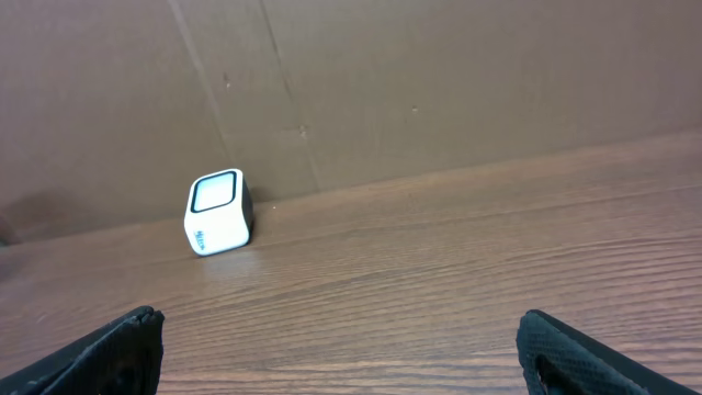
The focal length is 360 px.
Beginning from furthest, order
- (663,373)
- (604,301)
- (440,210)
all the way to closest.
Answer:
(440,210)
(604,301)
(663,373)

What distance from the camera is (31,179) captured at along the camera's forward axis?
2.424ft

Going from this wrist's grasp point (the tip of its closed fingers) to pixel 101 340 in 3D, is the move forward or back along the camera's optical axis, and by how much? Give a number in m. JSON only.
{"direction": "back", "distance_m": 0.022}

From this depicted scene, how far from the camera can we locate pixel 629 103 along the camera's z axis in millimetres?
527

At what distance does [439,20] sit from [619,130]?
327mm

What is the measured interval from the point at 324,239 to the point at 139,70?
1.426 ft

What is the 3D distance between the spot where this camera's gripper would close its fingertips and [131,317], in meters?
0.053

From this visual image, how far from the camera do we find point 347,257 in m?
0.450

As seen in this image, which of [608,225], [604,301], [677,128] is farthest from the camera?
[677,128]

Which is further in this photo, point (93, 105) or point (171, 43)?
point (93, 105)

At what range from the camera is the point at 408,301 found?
355 mm

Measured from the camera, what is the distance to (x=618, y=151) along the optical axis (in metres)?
0.522

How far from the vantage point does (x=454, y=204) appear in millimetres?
501

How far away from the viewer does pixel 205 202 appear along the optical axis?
54.5 centimetres

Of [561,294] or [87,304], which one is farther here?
[87,304]

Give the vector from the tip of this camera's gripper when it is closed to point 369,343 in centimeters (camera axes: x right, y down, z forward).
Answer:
(1.9, 9.8, 22.5)

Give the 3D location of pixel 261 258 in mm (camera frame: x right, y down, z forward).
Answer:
(-121, 87, 498)

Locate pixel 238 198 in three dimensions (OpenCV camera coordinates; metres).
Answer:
(-0.166, 0.003, 0.540)

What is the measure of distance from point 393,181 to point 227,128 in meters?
0.307

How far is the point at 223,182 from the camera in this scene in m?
0.573

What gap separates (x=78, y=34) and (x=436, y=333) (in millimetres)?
710

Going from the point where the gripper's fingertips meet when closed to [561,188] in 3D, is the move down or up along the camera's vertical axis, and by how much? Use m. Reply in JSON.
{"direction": "up", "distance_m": 0.046}

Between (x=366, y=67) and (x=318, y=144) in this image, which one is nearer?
(x=366, y=67)

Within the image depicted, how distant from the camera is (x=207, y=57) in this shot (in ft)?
1.891

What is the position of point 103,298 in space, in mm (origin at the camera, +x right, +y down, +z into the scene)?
(-347, 146, 500)

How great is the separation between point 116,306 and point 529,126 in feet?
2.158

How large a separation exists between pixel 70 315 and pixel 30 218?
46.8cm
